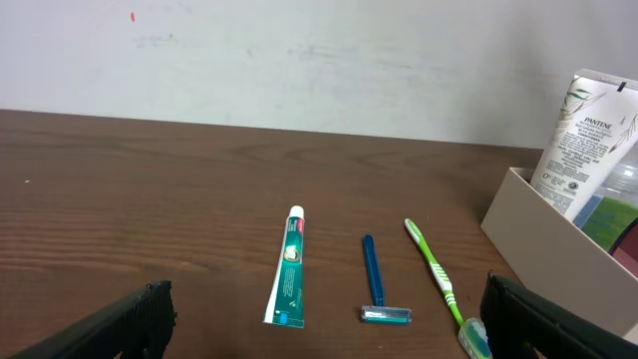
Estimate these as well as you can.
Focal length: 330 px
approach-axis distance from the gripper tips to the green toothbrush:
4.4in
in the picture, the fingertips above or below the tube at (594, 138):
below
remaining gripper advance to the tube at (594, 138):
8.5in
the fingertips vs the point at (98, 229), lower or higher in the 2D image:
lower
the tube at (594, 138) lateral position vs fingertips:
10.0in to the right
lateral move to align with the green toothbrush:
4.9in to the right
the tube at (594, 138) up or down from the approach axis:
down
